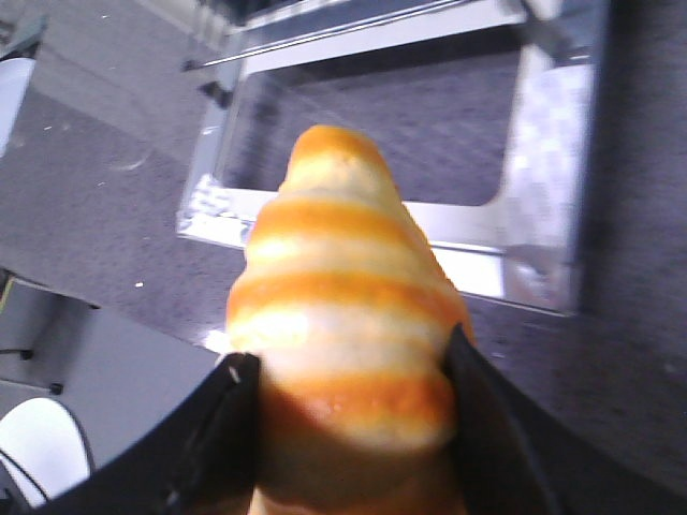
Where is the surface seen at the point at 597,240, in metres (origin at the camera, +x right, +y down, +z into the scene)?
(0.109, -0.002, 0.227)

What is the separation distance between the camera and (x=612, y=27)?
0.820 feet

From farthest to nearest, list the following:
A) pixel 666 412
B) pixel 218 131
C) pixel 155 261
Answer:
1. pixel 155 261
2. pixel 218 131
3. pixel 666 412

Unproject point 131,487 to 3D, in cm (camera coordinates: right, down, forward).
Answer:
(-2.6, 3.1, 6.8)

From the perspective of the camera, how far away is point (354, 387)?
0.299 feet

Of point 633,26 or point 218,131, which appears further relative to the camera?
point 218,131

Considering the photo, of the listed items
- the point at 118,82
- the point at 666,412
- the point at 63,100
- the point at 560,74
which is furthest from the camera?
the point at 63,100

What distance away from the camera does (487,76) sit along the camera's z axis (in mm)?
289

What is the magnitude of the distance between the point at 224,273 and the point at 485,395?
1.058 feet

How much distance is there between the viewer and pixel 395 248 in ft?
0.36

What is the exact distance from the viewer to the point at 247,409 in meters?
0.10

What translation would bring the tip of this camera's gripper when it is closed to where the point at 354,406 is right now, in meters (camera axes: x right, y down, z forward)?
(0.000, -0.005, -0.027)

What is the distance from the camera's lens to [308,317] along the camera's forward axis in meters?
0.10

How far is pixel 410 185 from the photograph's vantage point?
302 millimetres

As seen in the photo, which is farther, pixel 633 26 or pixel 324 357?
pixel 633 26

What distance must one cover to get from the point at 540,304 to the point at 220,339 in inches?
9.48

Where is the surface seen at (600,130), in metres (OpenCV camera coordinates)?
(0.117, -0.052, 0.240)

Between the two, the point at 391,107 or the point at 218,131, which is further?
the point at 218,131

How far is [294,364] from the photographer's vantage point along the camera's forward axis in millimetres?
95

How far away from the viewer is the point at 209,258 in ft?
1.35

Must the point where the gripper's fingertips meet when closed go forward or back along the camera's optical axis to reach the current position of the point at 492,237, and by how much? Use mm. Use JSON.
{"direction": "forward", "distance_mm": 104}

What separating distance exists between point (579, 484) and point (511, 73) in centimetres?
25.2

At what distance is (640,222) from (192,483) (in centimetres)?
20.8

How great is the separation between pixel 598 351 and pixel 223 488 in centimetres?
17.6

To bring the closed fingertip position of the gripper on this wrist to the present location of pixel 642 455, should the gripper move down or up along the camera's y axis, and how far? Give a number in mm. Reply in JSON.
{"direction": "down", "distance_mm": 45}

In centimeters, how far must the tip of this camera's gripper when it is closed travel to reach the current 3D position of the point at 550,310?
11.1

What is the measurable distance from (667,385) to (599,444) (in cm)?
3.3
